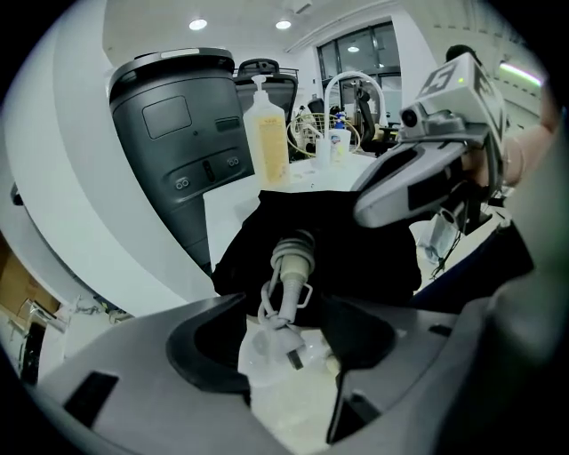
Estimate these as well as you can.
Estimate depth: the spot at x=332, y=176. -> about 47 cm
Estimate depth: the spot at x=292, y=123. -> about 95 cm
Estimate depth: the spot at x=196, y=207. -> about 49 cm
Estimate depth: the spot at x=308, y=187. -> about 44 cm
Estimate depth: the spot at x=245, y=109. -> about 48 cm
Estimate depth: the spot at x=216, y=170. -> about 49 cm
